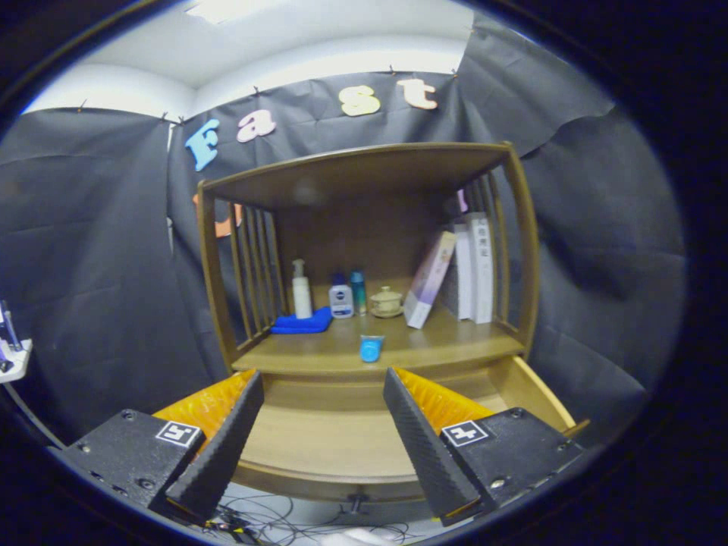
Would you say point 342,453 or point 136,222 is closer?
point 342,453

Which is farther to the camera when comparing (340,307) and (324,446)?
(340,307)

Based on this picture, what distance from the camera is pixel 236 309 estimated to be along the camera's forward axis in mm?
978

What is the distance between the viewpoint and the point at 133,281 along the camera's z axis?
0.72 metres

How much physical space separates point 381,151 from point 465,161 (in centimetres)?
17.6

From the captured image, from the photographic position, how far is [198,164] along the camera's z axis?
3.146 feet

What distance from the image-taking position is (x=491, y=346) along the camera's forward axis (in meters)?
0.38

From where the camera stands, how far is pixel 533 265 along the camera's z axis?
0.32m

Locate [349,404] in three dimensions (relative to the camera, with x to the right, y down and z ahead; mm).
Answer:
(-18, 285, 399)

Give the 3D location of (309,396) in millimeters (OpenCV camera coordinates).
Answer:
(-102, 288, 427)

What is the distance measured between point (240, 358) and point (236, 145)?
1.17 m

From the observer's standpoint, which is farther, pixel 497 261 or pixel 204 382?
pixel 204 382

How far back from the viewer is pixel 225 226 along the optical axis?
95.1 centimetres

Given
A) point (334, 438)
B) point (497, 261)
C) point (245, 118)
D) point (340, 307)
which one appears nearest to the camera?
point (334, 438)

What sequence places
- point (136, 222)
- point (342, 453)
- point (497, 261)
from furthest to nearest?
point (136, 222) → point (497, 261) → point (342, 453)

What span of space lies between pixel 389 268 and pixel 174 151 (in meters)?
1.42

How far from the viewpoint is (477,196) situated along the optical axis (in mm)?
494

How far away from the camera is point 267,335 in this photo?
534mm

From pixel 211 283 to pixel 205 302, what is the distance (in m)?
0.84

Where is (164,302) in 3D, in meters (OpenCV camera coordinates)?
(-0.961, 0.168, 0.884)

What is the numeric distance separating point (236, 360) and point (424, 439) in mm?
431

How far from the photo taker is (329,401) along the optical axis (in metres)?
0.41

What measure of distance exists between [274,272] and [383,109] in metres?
1.06
